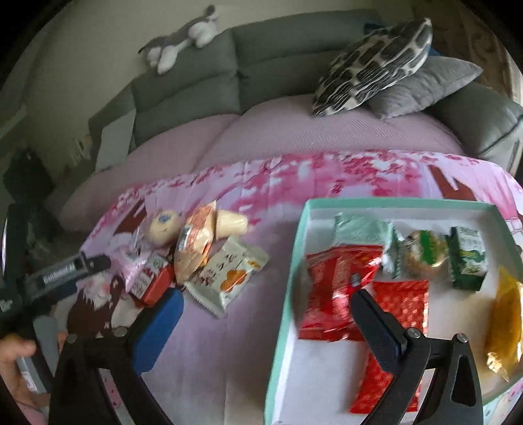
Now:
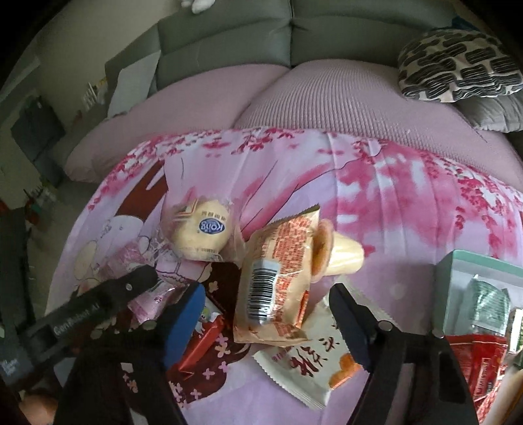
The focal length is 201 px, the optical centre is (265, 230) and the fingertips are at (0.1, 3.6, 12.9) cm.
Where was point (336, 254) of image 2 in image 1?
[224, 220]
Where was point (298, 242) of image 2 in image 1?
[203, 216]
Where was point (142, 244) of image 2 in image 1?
[131, 245]
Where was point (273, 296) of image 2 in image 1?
[186, 239]
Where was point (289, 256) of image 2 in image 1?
[197, 222]
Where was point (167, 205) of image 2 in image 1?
[146, 221]
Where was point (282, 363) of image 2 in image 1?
[198, 283]
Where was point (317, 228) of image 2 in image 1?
[215, 209]
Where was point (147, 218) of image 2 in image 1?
[134, 231]
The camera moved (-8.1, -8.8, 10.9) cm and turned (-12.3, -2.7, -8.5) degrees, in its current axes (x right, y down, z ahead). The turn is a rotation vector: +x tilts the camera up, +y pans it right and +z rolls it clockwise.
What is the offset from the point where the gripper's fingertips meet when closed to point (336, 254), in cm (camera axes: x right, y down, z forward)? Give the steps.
Match in image 1: (224, 220)
Lens distortion: small
With the camera's turn undone = (224, 220) rotated by (12.3, 2.7, 8.5) degrees = (238, 170)
Shift in x = 238 − 336 = -98 px
Pixels from centre = 238 − 265 = -27 px
Depth = (focal length × move right − pixels from centre × move ahead) / shift = (201 × (-8.1) − (-27) × 10.9) / (-98) = (-1628.1 − (-294.3)) / (-98) = -1333.8 / (-98) = 13.6 cm
Right of the camera ≈ 5.1 cm
Down from the camera ≈ 1.7 cm
From the fingertips = (right, down, depth) − fingertips = (5.1, 1.7, 13.6) − (0.1, 3.6, 12.9) = (5.0, -1.9, 0.7) cm
Between the fingers? maybe
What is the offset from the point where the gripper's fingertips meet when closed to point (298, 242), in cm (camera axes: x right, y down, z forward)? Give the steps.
Match in image 1: (203, 216)
Lens distortion: small
With the camera's turn undone = (203, 216) rotated by (12.3, 2.7, 8.5) degrees = (217, 163)
Shift in x = 217 − 298 = -81 px
Pixels from centre = 217 − 265 = -48 px
Depth = (focal length × move right − pixels from centre × move ahead) / shift = (201 × (-8.1) − (-48) × 10.9) / (-81) = (-1628.1 − (-523.2)) / (-81) = -1104.9 / (-81) = 13.6 cm
Right of the camera = (x − centre x) × depth / focal length = (298 − 265) × 13.6 / 201 = 2.2 cm
Down from the camera = (y − centre y) × depth / focal length = (242 − 230) × 13.6 / 201 = 0.8 cm
From the fingertips = (right, down, depth) − fingertips = (2.2, 0.8, 13.6) − (0.1, 3.6, 12.9) = (2.1, -2.8, 0.7) cm
Between the fingers? no
